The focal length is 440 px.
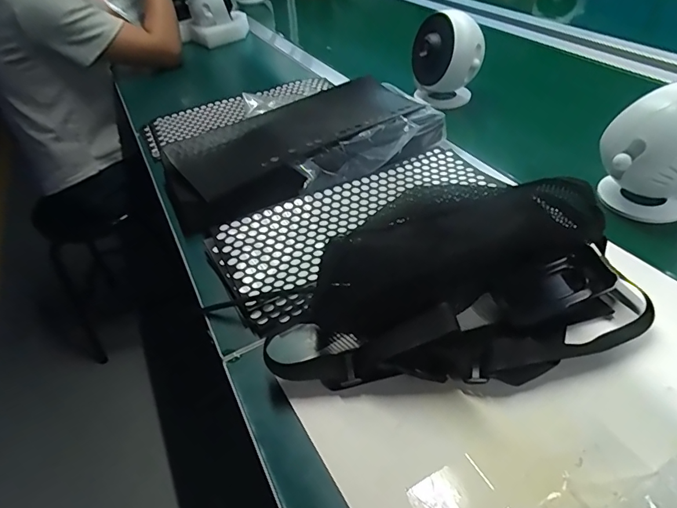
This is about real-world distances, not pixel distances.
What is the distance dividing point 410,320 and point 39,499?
1.545 metres

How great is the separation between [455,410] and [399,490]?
0.231ft

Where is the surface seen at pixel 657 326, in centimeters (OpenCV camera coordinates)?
(26.1, 5.9, 34.9)

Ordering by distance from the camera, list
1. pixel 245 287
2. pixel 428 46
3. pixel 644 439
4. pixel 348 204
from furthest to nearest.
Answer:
pixel 428 46 > pixel 348 204 > pixel 245 287 > pixel 644 439

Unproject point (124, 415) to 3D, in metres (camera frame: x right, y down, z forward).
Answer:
(-0.639, 0.485, 1.366)

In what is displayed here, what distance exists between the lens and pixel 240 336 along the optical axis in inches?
15.95

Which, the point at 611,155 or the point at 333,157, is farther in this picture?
the point at 333,157

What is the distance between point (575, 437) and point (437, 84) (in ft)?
1.778

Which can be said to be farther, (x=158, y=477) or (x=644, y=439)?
(x=158, y=477)

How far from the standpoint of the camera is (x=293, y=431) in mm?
332

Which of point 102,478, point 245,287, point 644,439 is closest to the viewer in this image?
point 644,439

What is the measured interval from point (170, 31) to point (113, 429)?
1.142 m

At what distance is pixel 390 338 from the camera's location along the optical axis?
34.2 cm

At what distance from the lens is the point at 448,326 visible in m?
0.317

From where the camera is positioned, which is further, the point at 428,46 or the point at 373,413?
the point at 428,46

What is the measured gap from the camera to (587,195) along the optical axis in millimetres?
385

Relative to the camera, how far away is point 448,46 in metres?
0.638

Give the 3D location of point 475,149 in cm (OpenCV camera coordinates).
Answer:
(23.6, -17.9, 74.9)

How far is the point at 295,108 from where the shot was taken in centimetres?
61.0

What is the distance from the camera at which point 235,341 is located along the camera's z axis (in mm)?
401

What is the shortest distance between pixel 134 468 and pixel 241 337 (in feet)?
4.032

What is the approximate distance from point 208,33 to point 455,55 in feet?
2.095

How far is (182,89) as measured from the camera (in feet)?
3.293
